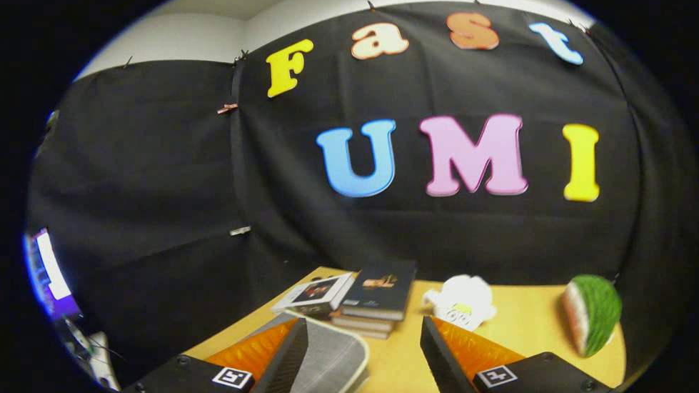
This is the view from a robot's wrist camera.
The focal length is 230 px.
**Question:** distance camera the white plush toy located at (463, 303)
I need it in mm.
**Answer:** 453 millimetres

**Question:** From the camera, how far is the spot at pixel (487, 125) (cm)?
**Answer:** 68.3 centimetres

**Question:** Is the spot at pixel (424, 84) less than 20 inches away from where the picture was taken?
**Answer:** no

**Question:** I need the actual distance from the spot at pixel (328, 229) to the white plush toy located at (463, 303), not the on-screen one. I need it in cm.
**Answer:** 66.7 centimetres

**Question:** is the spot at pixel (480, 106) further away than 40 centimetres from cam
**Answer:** yes

